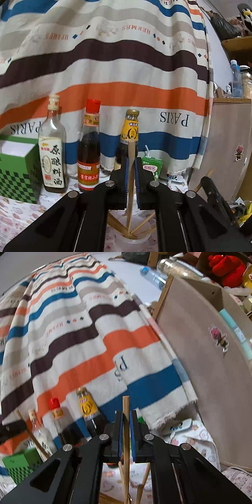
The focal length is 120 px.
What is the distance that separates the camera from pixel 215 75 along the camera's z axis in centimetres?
33.7

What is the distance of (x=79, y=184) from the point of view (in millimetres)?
288

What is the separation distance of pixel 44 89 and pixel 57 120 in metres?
0.111

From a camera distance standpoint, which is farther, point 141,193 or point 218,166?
point 218,166

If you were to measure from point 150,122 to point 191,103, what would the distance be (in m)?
0.142

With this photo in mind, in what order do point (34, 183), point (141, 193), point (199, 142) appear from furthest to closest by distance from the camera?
1. point (199, 142)
2. point (34, 183)
3. point (141, 193)

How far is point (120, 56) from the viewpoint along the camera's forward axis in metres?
0.278

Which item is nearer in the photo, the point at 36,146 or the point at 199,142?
the point at 36,146

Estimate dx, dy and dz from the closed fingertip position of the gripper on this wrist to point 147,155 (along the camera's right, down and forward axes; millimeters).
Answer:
(65, 60, 245)

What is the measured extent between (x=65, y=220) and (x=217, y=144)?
0.436 meters

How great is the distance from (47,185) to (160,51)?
0.525 m

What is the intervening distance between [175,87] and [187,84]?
0.138 ft

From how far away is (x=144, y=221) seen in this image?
249mm

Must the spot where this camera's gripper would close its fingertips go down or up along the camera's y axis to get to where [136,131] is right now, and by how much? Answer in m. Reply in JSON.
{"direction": "up", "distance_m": 0.024}

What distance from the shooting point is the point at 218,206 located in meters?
0.091

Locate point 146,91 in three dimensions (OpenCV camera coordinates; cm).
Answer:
(5.8, -10.1, 33.0)

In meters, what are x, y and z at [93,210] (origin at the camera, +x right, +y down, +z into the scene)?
(-0.018, 0.045, 0.050)

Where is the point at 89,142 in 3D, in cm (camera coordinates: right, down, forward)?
(-9.0, 4.0, 28.0)

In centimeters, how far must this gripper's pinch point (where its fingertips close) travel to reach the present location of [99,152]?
18.5

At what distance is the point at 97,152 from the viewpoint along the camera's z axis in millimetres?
293

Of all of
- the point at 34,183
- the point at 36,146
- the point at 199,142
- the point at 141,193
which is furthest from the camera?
the point at 199,142

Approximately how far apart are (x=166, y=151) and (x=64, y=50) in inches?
17.74

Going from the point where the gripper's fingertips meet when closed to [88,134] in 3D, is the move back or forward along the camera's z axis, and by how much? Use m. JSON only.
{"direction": "forward", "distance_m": 0.150}

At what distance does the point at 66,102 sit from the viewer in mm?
268

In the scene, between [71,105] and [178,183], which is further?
[178,183]

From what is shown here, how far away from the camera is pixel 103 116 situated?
32.2cm

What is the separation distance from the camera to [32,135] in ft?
0.919
